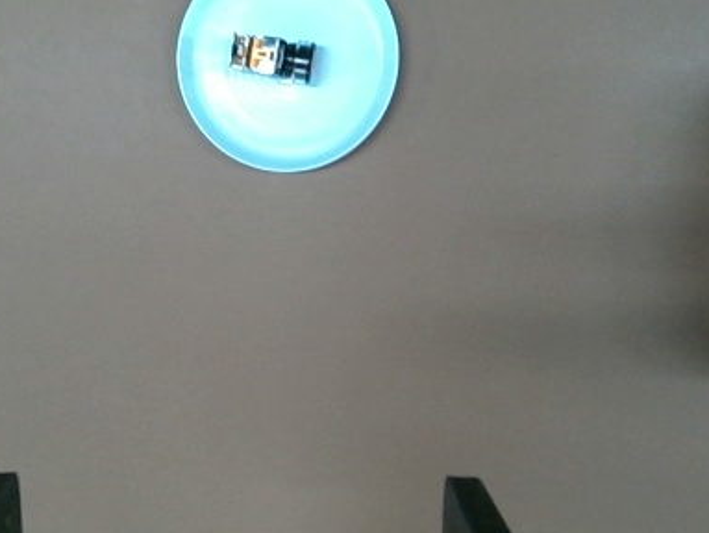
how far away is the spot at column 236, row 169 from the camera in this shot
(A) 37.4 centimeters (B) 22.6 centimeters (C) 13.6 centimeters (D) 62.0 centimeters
D

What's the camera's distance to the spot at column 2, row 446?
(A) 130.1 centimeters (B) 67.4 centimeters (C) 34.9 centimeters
B

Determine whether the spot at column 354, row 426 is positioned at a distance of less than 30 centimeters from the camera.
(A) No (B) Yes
A

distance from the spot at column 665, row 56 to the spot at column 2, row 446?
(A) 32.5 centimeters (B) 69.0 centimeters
B

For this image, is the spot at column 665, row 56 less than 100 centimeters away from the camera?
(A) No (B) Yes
B

